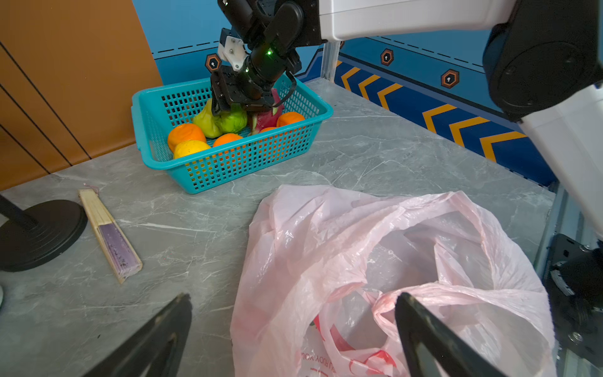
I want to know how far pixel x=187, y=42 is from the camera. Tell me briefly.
Roughly 49.7cm.
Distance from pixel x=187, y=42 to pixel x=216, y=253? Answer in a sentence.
The distance is about 46.3cm.
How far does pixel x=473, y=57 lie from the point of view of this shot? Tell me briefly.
Depth: 53.0cm.
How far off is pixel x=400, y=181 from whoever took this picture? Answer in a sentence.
Pixel x=400, y=181 sits about 46.3cm away.
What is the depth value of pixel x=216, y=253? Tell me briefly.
About 33.6cm from the camera.
